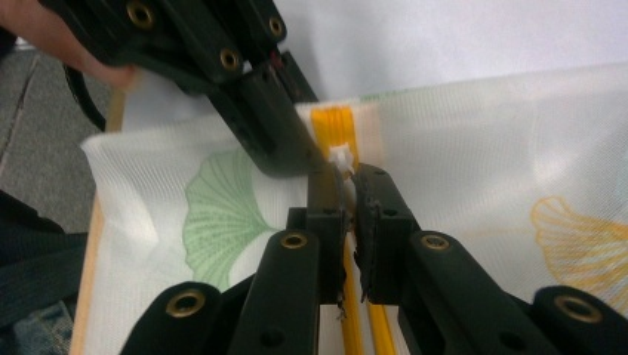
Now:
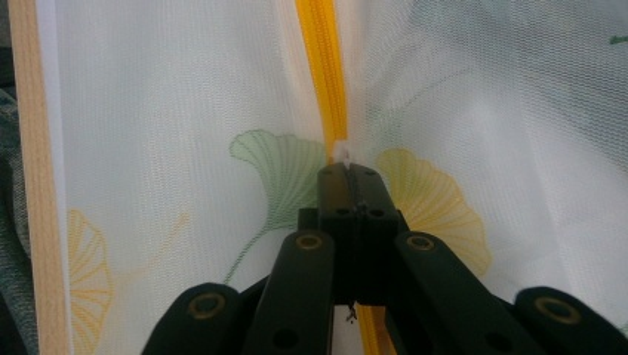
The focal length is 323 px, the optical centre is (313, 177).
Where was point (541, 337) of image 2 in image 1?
on the gripper
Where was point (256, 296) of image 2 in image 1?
on the gripper
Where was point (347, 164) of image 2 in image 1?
moved
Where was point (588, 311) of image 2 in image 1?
on the gripper
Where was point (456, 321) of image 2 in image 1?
on the gripper
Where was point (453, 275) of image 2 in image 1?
on the gripper
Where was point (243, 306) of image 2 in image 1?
on the gripper
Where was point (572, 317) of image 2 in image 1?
on the gripper
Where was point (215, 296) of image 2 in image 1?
on the gripper
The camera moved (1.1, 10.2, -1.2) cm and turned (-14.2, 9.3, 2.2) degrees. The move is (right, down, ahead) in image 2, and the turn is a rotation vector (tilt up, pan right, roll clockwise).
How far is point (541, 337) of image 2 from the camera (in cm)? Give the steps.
Same point in image 1: it moves with the camera, so can't triangulate
Depth ≈ 5.2 cm
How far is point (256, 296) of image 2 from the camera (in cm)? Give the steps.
Same point in image 1: it moves with the camera, so can't triangulate
Depth ≈ 6.5 cm
